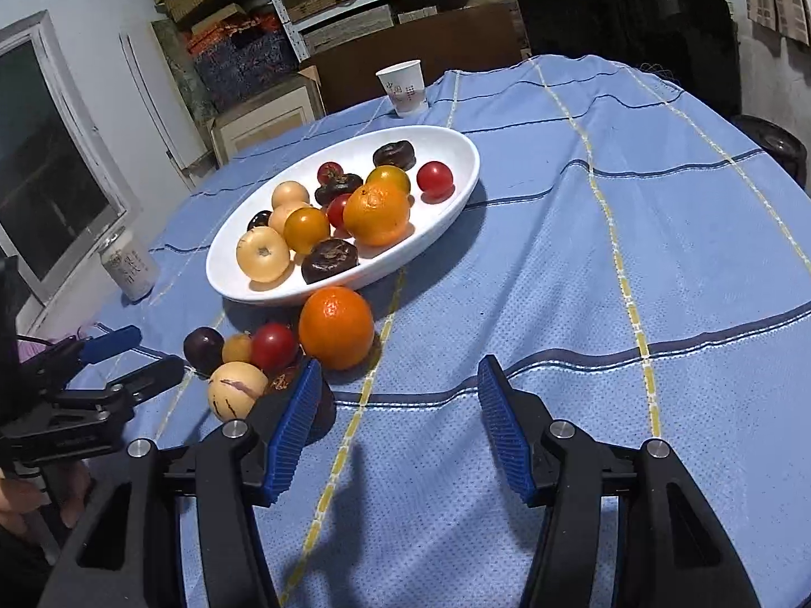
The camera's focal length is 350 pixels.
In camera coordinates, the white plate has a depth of 32.6 cm.
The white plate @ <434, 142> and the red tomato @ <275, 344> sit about 24.3 cm from each other.
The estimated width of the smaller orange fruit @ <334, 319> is 4.1 cm.
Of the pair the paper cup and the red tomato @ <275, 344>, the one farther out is the paper cup.
